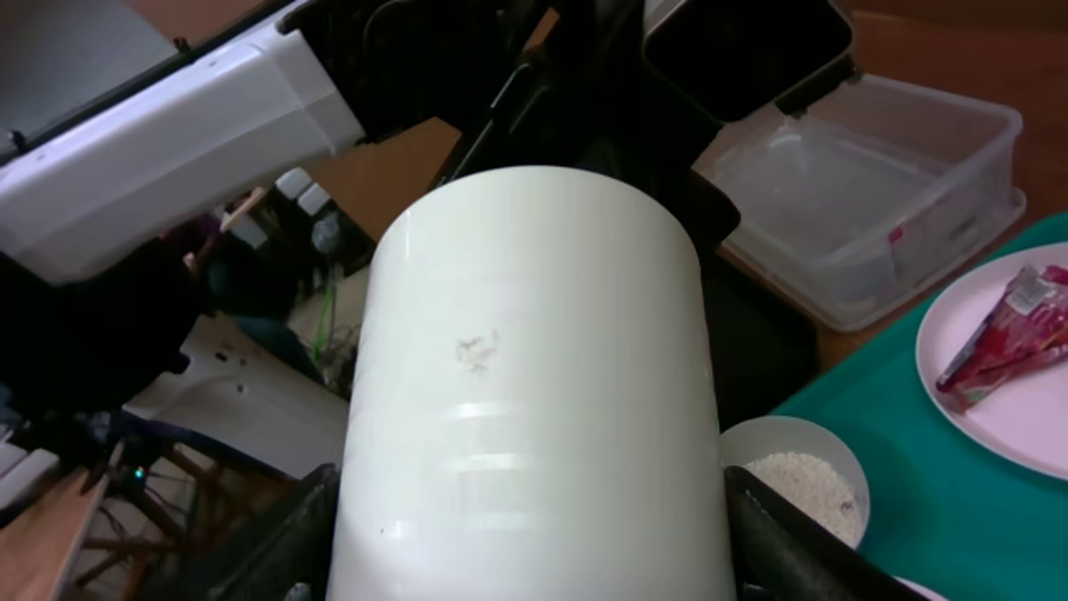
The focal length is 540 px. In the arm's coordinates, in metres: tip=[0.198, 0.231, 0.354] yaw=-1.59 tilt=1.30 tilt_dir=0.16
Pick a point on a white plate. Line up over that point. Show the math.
White plate: pixel (1013, 423)
Spot straight below the gripper: (528, 496)
Gap right in the image ≈ 0.159 m
Gap up in the image ≈ 0.162 m
Image right, in the arm's axes = (cos(yaw), sin(yaw)) = (cos(-1.59), sin(-1.59)) = (-0.019, -1.000)
Image up, in the arm's axes = (-sin(yaw), cos(yaw)) = (1.000, -0.019)
Move = gap right × image right + gap up × image up = 0.159 × (-0.019, -1.000) + 0.162 × (1.000, -0.019) = (0.159, -0.162) m
Goal = tip + move = (0.198, 0.231) + (0.159, -0.162) = (0.357, 0.069) m
Distance to move = √(0.159² + (-0.162)²) = 0.227 m
Lined up to begin with (within 0.02 m)? 0.227 ≥ 0.02, so no
